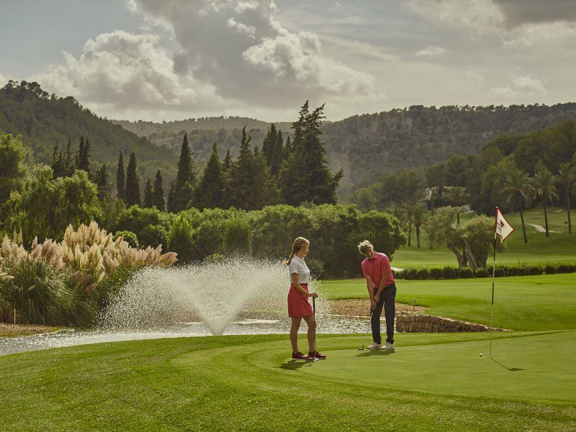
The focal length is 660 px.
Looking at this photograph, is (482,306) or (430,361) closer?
(430,361)

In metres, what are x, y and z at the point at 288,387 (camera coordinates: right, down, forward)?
(0.00, 2.28, 8.74)

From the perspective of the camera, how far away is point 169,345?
1394 cm

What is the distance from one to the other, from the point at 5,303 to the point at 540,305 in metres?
21.9

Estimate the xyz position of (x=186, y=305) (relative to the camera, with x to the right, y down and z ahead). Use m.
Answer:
(-4.45, 3.92, 28.70)

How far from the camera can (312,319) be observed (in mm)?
11153

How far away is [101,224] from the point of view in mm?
71171

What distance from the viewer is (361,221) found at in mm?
75843

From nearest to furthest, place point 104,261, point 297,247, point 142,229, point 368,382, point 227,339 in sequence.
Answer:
point 368,382 → point 297,247 → point 227,339 → point 104,261 → point 142,229

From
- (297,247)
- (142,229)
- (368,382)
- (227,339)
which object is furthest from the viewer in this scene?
(142,229)

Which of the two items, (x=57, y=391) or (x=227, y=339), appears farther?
(x=227, y=339)

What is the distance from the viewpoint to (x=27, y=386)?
33.2 ft

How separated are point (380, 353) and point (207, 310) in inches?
673

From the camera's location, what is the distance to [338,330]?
24.0 metres

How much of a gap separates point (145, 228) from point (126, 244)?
38.9 m

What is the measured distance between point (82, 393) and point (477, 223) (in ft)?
231

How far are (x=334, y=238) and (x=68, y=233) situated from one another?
47423 millimetres

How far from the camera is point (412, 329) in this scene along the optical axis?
24.7 metres

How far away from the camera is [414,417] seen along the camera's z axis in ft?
23.9

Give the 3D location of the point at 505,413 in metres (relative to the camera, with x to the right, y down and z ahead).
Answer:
(2.35, 2.13, 7.18)

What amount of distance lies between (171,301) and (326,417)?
21.7m

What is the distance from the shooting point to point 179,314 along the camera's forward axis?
2760 cm

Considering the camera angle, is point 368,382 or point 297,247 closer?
point 368,382
